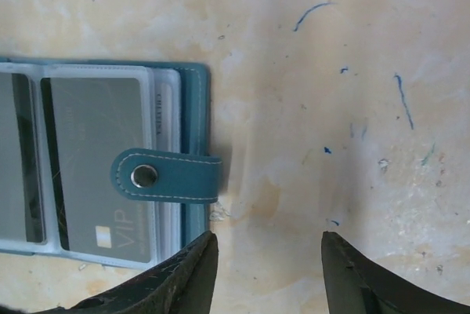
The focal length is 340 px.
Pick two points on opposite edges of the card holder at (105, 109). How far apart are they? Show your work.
True span ≈ 9.7 cm
Edges: (80, 259), (85, 62)
Span in the image = √((85 − 80)² + (259 − 62)²) = 197 px
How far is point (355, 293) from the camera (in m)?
0.092
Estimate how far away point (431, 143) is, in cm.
14.8
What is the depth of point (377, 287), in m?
0.085
